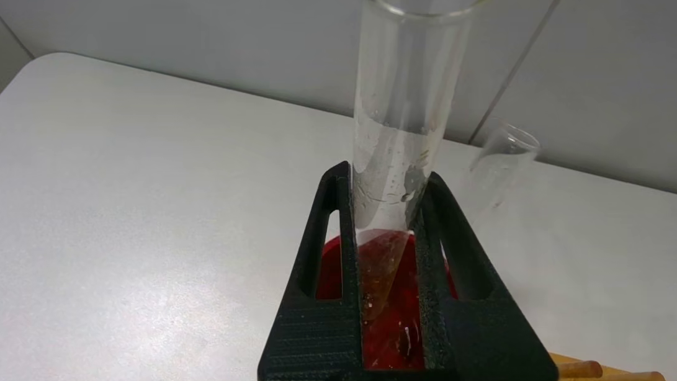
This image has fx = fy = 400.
> Could you work out the distance between the surface at column 663, row 87 and the surface at column 600, row 120? [inches]
~1.8 in
> Could you work out the distance between the surface at column 165, row 286 and the surface at column 249, row 51? [inches]
~7.3 in
> Could you work out the distance between the surface at column 312, row 119 and the surface at column 628, row 231? [inches]
~10.9 in
> Tell me how far into the scene the surface at column 663, row 87 sits, measured from the camera. [inches]
~10.1 in
> The surface at column 312, row 119 is how far from the camera? [inches]
~13.9 in
> Estimate depth: the surface at column 69, row 368. [inches]
~9.7 in
> Say the depth of the surface at column 600, row 120. [inches]
~11.7 in
> which one closer to camera, the surface at column 165, row 286 or the surface at column 628, row 231?
the surface at column 165, row 286
